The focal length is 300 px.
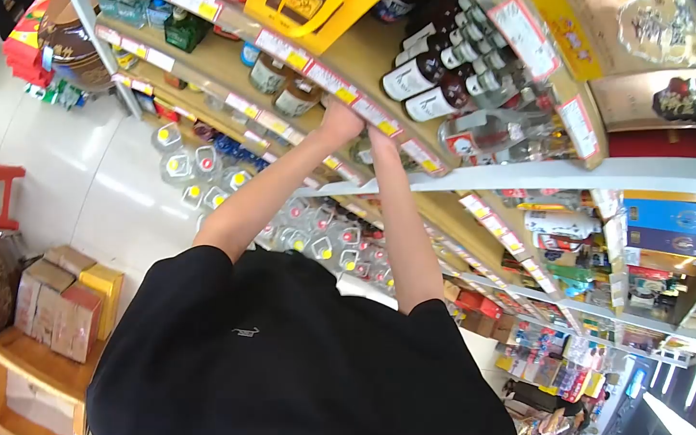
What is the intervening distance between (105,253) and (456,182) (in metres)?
1.59

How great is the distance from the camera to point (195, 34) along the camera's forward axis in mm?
491

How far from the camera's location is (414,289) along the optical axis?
0.46 metres

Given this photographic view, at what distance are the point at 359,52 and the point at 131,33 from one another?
0.55 meters

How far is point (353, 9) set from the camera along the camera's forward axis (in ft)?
0.93

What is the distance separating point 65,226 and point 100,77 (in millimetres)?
896

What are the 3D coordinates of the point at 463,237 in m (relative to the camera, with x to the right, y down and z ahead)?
(0.413, 0.066, 0.994)

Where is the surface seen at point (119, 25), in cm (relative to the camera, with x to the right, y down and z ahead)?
(-51.7, -47.8, 43.0)

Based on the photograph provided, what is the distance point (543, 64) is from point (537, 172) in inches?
8.59

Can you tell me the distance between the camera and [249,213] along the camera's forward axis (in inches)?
16.06

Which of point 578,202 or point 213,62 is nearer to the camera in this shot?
point 578,202

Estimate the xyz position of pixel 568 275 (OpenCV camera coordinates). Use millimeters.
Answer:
(728, 175, 749)

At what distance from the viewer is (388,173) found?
502mm

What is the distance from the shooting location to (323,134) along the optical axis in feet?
1.62

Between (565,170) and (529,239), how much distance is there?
0.45 m

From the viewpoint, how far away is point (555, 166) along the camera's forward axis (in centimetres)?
35.3

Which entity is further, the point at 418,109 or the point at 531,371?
the point at 531,371

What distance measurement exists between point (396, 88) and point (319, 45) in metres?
0.13

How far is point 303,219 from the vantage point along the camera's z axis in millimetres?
1408

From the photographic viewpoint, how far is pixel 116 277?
1.05m

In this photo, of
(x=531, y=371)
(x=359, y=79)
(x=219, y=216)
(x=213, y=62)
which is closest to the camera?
(x=219, y=216)

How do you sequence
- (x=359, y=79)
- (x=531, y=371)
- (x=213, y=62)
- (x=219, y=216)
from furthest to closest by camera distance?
(x=531, y=371)
(x=213, y=62)
(x=359, y=79)
(x=219, y=216)
